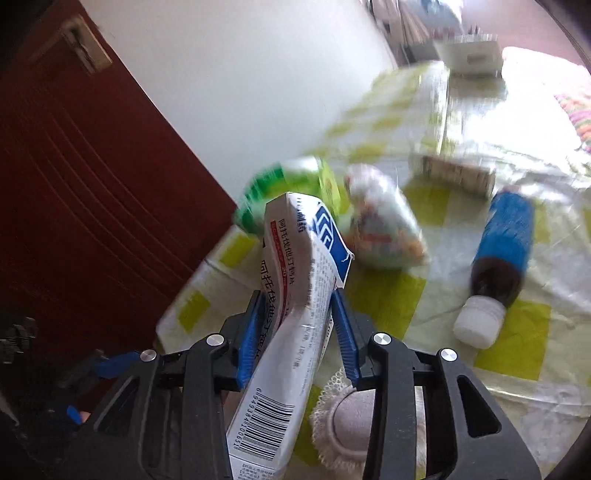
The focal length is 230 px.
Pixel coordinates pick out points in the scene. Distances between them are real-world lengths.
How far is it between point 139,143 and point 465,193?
46.0 centimetres

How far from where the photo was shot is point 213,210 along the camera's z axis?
39.7cm

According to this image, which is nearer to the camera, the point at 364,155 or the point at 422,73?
the point at 364,155

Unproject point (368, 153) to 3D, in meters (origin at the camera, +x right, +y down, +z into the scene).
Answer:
(0.113, -0.140, 0.329)

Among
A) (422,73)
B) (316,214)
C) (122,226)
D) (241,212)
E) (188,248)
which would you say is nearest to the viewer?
(316,214)

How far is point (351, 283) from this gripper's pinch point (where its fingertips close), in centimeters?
8.0

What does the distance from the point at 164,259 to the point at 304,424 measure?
0.358m

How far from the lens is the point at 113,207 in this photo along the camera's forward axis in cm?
28.5

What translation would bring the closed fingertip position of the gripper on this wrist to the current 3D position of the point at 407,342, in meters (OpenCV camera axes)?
(0.076, 0.034, 0.005)

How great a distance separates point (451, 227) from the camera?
17.2 cm

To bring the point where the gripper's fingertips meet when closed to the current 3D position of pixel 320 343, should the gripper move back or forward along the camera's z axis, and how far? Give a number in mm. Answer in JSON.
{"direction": "back", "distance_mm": 31}

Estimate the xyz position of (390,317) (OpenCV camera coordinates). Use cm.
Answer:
(7.0, 5.7, 15.4)

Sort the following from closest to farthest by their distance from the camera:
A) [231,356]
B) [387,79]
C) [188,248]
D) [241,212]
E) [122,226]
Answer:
[231,356]
[241,212]
[122,226]
[188,248]
[387,79]

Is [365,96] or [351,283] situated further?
[365,96]

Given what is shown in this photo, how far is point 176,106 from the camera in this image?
1.394ft

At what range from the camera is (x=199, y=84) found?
0.445 meters

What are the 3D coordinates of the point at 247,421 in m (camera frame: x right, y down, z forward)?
(-0.019, 0.069, 0.065)

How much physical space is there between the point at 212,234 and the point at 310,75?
0.682 meters

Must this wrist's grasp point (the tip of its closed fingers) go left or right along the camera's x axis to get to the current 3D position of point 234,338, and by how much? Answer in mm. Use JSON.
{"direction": "left", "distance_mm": 25}

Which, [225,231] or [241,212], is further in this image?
[225,231]

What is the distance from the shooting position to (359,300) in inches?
7.05

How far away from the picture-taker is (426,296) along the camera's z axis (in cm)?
14.8

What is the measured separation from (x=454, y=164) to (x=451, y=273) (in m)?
0.112

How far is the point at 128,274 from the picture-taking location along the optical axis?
1.069 feet

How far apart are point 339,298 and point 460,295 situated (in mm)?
103

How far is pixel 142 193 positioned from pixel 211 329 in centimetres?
25.3

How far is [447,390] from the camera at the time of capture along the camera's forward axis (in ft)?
0.151
